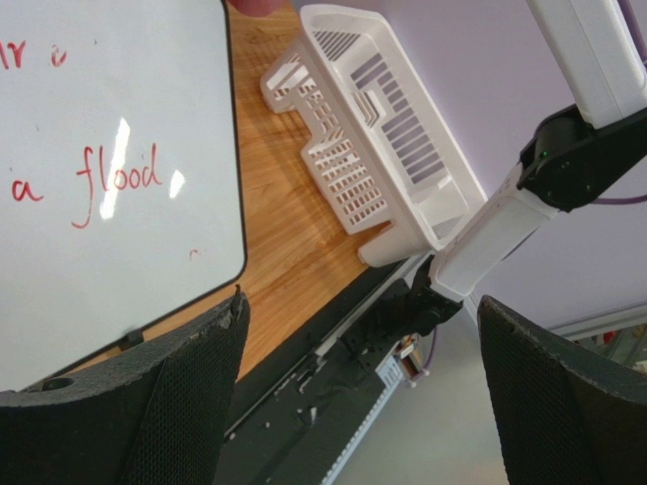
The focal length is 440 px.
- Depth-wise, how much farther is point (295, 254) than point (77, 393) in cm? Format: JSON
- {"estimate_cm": 55.8}
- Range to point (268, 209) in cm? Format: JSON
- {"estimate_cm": 62.5}
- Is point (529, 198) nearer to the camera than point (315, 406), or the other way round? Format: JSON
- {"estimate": "point (529, 198)"}
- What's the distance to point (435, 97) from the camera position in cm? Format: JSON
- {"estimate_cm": 83.5}
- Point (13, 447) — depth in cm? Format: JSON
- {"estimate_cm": 5.5}
